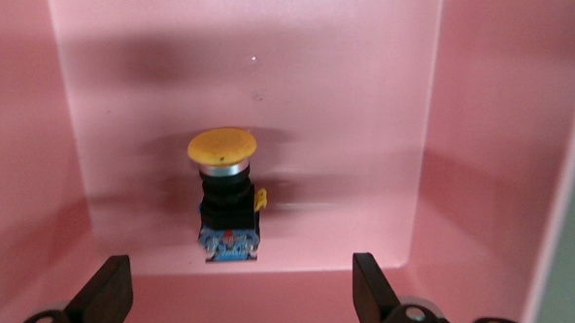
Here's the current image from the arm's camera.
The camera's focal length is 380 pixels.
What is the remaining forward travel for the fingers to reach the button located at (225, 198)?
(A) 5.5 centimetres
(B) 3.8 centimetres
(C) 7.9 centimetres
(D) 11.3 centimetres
(A) 5.5 centimetres
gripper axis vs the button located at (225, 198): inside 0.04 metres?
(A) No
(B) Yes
(B) Yes
